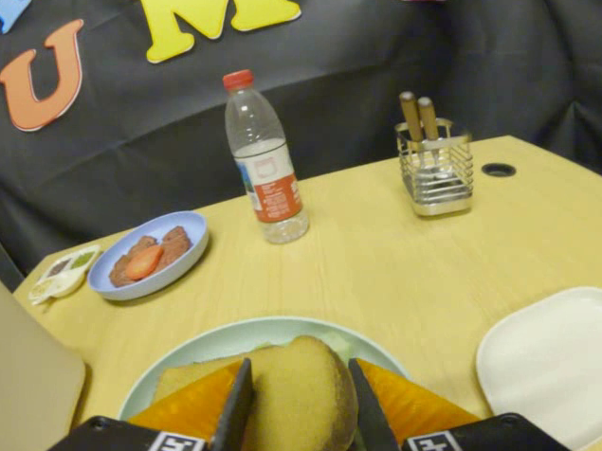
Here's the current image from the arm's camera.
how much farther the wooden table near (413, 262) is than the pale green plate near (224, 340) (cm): 7.0
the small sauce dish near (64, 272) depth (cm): 44.2
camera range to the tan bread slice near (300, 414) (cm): 10.4
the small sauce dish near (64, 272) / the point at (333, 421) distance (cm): 57.6
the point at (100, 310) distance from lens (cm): 33.7
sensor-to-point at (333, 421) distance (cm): 9.7
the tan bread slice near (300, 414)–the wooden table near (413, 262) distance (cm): 21.8
